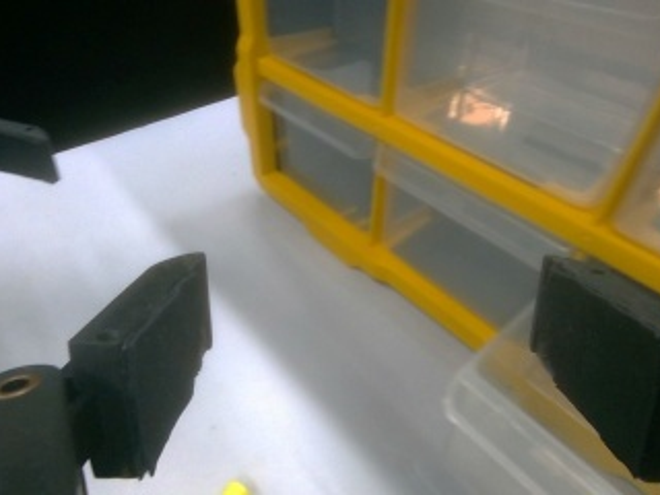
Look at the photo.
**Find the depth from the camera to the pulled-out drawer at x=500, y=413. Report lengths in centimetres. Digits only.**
14.1

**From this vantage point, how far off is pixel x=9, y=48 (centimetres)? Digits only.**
38.7

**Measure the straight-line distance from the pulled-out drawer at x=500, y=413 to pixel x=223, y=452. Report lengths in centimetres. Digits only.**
15.2

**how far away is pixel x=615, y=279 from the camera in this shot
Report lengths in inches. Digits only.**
3.3

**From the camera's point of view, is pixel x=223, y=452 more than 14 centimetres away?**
Yes

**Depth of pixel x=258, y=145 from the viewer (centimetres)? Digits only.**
35.7

